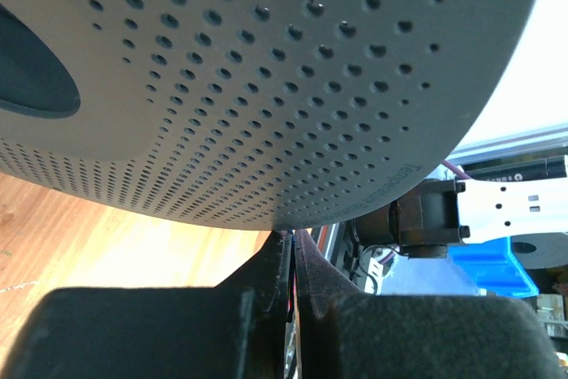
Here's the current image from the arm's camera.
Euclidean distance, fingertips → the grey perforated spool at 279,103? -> 0.09 metres
